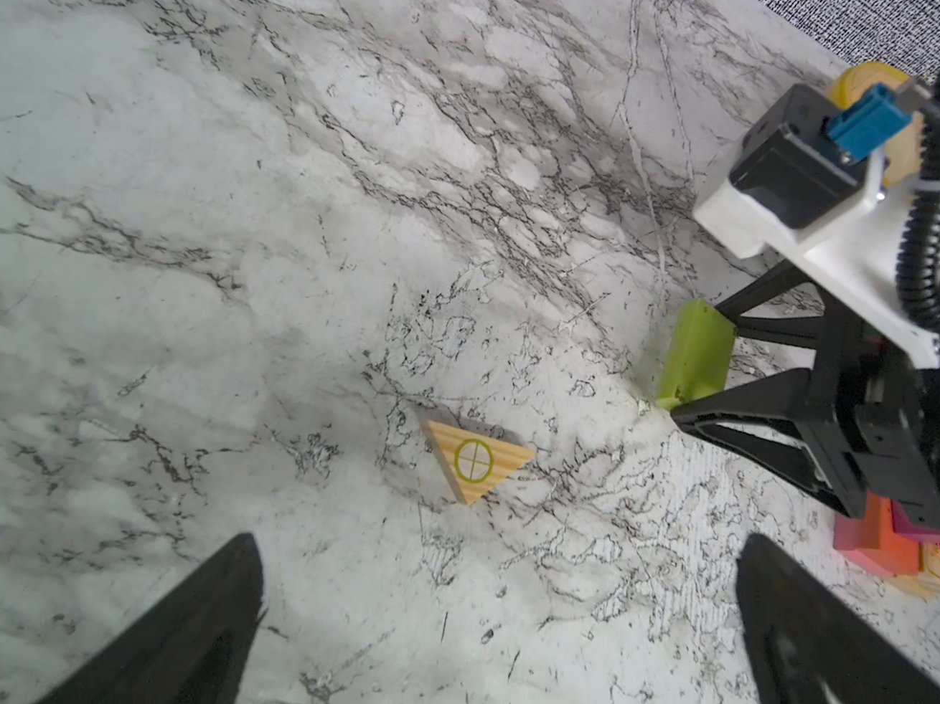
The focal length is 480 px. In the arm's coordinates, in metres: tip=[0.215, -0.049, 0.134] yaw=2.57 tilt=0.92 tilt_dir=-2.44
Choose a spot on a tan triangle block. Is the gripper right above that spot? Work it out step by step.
Tan triangle block: at (477, 460)
Where the gripper would land: (382, 532)
Gap right in the image ≈ 0.038 m
Gap up in the image ≈ 0.028 m
Image right, in the arm's axes = (cos(yaw), sin(yaw)) = (cos(2.57), sin(2.57)) = (-0.841, 0.541)
Image up, in the arm's axes = (-sin(yaw), cos(yaw)) = (-0.541, -0.841)
Move = gap right × image right + gap up × image up = 0.038 × (-0.841, 0.541) + 0.028 × (-0.541, -0.841) = (-0.047, -0.003) m
New position = tip + move = (0.215, -0.049) + (-0.047, -0.003) = (0.168, -0.052) m
Length of the move = √((-0.047)² + (-0.003)²) = 0.047 m
Lined up (within 0.02 m)? 0.047 ≥ 0.02, so no
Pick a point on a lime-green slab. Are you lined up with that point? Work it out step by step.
Lime-green slab: at (696, 351)
Where the gripper would land: (382, 532)
Gap right in the image ≈ 0.150 m
Gap up in the image ≈ 0.080 m
Image right, in the arm's axes = (cos(yaw), sin(yaw)) = (cos(2.57), sin(2.57)) = (-0.841, 0.541)
Image up, in the arm's axes = (-sin(yaw), cos(yaw)) = (-0.541, -0.841)
Move = gap right × image right + gap up × image up = 0.150 × (-0.841, 0.541) + 0.080 × (-0.541, -0.841) = (-0.169, 0.014) m
New position = tip + move = (0.215, -0.049) + (-0.169, 0.014) = (0.046, -0.035) m
Length of the move = √((-0.169)² + 0.014²) = 0.170 m
Lined up (within 0.02 m)? 0.170 ≥ 0.02, so no
